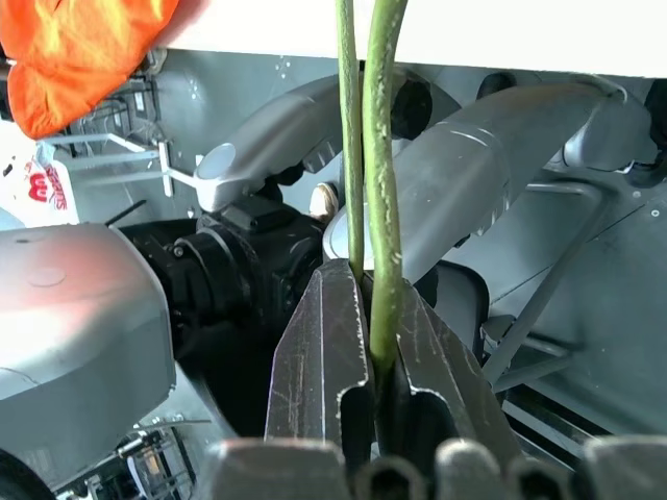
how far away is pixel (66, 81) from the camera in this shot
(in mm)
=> 349 millimeters
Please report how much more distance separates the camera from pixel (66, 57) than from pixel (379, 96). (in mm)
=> 253 millimeters
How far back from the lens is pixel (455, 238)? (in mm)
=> 329 millimeters
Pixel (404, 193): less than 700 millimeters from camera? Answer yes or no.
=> yes
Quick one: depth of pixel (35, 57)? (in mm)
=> 342 millimeters
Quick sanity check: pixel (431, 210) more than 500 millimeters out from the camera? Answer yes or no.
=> no
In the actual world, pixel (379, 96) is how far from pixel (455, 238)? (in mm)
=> 284 millimeters
